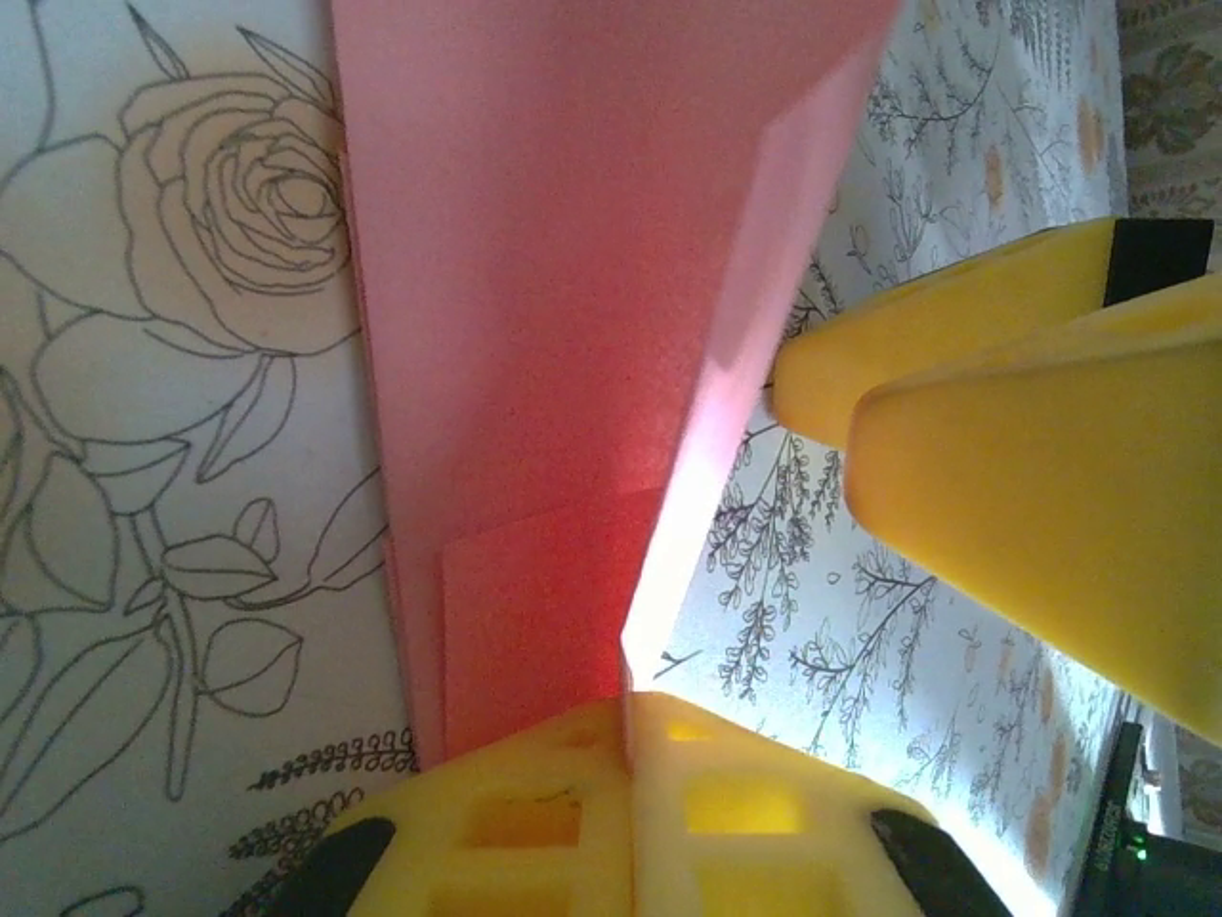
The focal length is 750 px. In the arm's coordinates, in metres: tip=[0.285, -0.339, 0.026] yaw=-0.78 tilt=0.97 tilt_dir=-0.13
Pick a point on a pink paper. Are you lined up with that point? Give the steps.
Pink paper: at (592, 182)
Where the gripper would land if lowered straight down: (581, 719)
Gap right in the image ≈ -0.002 m
Gap up in the image ≈ 0.071 m
Image right, in the arm's axes = (cos(yaw), sin(yaw)) = (cos(-0.78), sin(-0.78)) = (0.711, -0.703)
Image up, in the arm's axes = (-sin(yaw), cos(yaw)) = (0.703, 0.711)
Move = gap right × image right + gap up × image up = -0.002 × (0.711, -0.703) + 0.071 × (0.703, 0.711) = (0.048, 0.052) m
Goal = tip + move = (0.285, -0.339) + (0.048, 0.052) = (0.333, -0.287) m
Length of the move = √(0.048² + 0.052²) = 0.071 m
Lined up (within 0.02 m)? 0.071 ≥ 0.02, so no
